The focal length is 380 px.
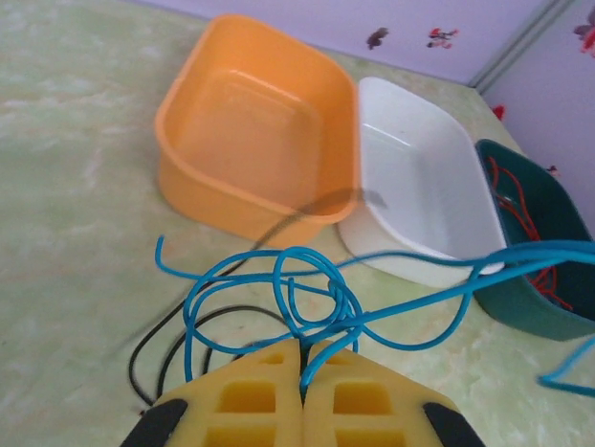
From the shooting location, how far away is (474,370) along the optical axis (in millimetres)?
342

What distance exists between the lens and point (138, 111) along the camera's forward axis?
342 mm

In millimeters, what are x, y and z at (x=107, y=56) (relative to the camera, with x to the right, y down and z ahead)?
(-186, -163, 364)

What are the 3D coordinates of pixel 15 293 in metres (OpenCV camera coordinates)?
(-0.168, 0.042, 0.222)

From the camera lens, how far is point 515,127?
767 millimetres

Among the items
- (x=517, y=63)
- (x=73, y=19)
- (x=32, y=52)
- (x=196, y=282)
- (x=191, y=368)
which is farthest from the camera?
(x=517, y=63)

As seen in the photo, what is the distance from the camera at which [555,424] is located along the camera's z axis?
0.35m

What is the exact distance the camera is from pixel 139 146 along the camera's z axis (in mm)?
320

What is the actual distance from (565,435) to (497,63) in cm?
69.3

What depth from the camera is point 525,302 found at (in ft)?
1.15

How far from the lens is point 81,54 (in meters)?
0.35

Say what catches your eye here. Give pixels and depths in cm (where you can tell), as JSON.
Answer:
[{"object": "stowed cable", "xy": [528, 214]}, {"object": "teal tray", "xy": [528, 313], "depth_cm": 35.8}, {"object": "knotted blue cable", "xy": [327, 303]}, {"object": "red cable", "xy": [514, 198]}]

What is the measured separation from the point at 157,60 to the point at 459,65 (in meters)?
0.62

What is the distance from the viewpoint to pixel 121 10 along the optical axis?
414 mm

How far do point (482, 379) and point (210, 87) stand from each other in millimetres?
391

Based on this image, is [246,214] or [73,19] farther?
[73,19]

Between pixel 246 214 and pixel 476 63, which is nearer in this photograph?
pixel 246 214

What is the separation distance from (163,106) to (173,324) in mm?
152
